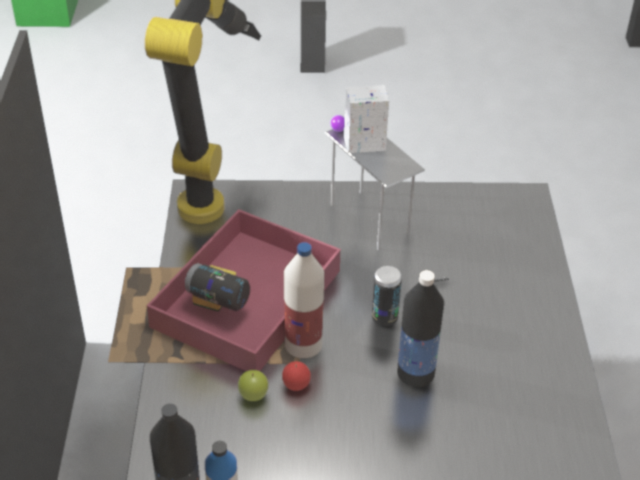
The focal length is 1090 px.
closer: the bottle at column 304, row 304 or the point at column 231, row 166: bottle at column 304, row 304
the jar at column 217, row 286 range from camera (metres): 2.54
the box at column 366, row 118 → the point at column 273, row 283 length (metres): 0.47
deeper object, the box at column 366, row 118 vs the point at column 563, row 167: point at column 563, row 167
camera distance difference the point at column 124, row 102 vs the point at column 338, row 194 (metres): 1.48
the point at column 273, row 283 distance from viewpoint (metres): 2.71
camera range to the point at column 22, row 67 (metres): 2.67
